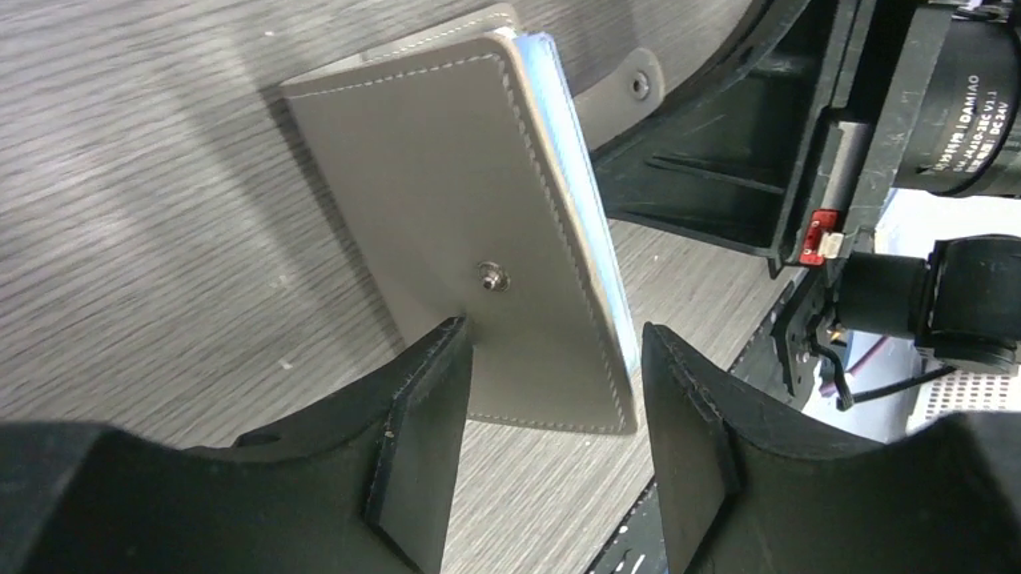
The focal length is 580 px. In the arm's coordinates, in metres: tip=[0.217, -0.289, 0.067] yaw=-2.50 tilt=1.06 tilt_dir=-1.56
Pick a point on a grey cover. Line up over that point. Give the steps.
Grey cover: at (421, 125)
Going straight down, the gripper lands at: (552, 332)
Error right in the image ≈ -0.032 m
Error up in the image ≈ 0.051 m
Image right, in the arm's axes = (cos(yaw), sin(yaw)) = (cos(-2.50), sin(-2.50)) = (-0.801, -0.598)
Image up, in the arm's axes = (-sin(yaw), cos(yaw)) = (0.598, -0.801)
Move = error right * image right + error up * image up = -0.032 * (-0.801, -0.598) + 0.051 * (0.598, -0.801) = (0.056, -0.022) m
Goal = tip + move = (0.217, -0.289) + (0.056, -0.022) = (0.273, -0.311) m
Length of the move = sqrt(0.056^2 + (-0.022)^2) = 0.060 m
Lined up already (within 0.02 m)? 0.060 >= 0.02, so no
